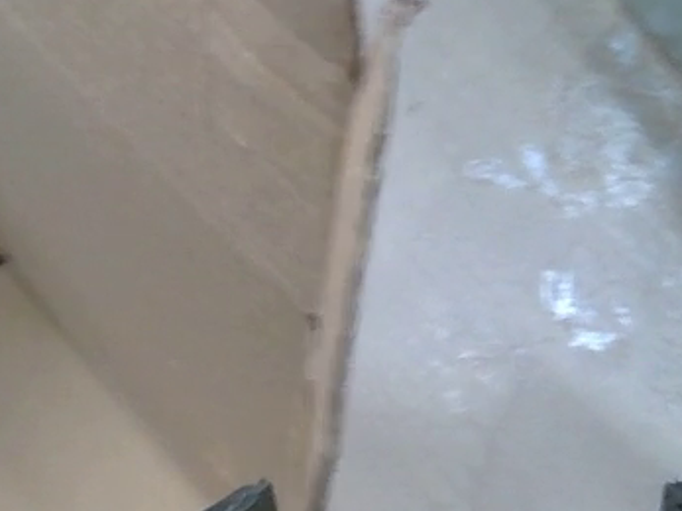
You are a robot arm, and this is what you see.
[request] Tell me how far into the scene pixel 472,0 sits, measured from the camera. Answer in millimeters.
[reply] About 461mm.
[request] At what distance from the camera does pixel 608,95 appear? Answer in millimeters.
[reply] About 390mm.
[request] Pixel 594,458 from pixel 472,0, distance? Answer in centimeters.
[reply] About 26.1cm.
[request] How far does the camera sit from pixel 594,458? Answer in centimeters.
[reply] About 31.3cm.
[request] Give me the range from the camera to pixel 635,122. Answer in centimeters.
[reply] About 37.6cm.
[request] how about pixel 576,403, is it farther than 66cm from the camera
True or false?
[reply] False.
